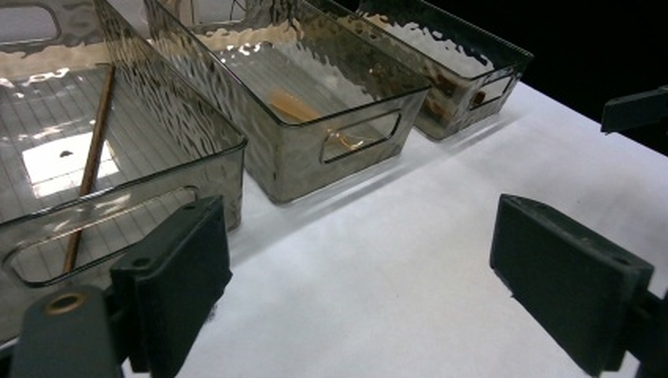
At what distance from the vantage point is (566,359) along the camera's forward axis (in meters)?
0.218

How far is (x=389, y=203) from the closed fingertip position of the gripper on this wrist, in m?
0.180

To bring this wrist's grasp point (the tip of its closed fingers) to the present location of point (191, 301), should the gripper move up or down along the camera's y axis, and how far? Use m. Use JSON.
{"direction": "down", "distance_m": 0.019}

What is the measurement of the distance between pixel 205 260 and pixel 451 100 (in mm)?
309

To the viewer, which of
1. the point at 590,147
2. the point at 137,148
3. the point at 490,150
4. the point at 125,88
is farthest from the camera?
the point at 590,147

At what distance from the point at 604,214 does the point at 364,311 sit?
0.928ft

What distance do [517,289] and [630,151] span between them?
19.94 inches

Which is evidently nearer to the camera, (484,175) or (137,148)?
(137,148)

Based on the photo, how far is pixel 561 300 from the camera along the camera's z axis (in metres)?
0.076

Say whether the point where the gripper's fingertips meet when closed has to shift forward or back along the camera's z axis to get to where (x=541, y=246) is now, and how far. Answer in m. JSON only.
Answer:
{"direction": "back", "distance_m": 0.031}

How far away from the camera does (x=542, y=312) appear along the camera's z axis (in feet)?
0.267

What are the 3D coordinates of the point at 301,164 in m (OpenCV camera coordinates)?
(-0.022, -0.017, 0.243)

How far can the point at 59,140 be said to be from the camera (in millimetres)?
264

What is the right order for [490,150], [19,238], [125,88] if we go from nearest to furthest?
[19,238]
[125,88]
[490,150]

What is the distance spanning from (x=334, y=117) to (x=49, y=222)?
0.160 m

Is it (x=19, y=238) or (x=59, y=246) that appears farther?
(x=59, y=246)

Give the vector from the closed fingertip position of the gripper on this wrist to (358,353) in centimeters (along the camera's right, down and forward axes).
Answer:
(0.4, 8.9, 8.4)

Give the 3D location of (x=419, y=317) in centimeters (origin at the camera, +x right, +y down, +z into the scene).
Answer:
(5.6, 8.3, 21.9)

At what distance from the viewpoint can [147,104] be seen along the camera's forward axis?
1.000 feet

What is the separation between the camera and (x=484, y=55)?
1.440 feet

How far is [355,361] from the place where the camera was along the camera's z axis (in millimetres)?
192

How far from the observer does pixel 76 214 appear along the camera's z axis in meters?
0.145

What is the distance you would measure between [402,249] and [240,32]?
13.38 inches

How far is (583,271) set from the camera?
7.1cm

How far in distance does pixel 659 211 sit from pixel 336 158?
1.180 ft

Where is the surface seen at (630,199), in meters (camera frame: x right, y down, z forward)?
(0.324, 0.012, 0.366)

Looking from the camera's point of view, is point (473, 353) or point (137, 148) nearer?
point (473, 353)
